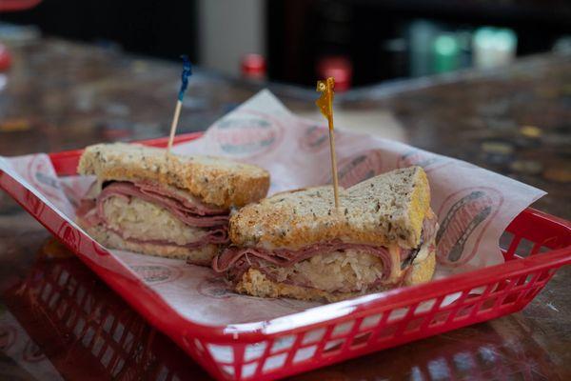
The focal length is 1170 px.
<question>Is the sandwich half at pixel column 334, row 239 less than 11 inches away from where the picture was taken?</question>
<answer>no</answer>
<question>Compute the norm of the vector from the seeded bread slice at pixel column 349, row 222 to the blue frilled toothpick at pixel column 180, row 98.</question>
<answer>6.3 inches</answer>
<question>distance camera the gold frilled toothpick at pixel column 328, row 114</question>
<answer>23.8 inches</answer>
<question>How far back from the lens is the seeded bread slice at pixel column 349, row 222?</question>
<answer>23.3 inches</answer>
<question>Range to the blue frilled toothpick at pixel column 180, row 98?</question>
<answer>27.5 inches</answer>
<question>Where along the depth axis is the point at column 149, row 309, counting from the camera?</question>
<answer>20.2 inches</answer>
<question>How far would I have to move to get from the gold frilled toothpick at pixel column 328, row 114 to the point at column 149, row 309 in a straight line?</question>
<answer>6.0 inches</answer>
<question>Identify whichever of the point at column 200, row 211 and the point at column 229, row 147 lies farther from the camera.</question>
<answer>the point at column 229, row 147</answer>
